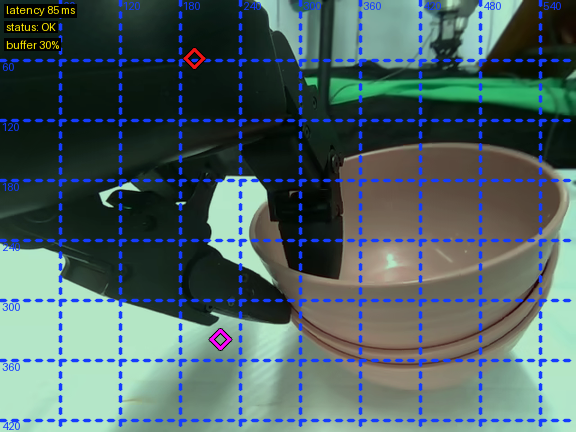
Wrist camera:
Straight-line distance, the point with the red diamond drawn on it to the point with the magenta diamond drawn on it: 0.16m.
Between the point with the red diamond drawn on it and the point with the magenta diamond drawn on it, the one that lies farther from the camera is the point with the magenta diamond drawn on it.
